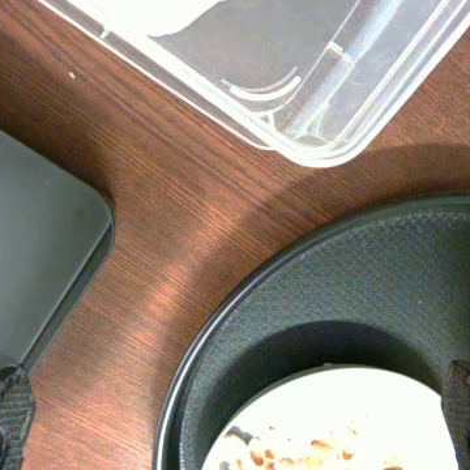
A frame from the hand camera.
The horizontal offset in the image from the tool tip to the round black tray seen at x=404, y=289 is one hundred five millimetres to the right.
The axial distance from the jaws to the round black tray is one hundred fifty-nine millimetres.
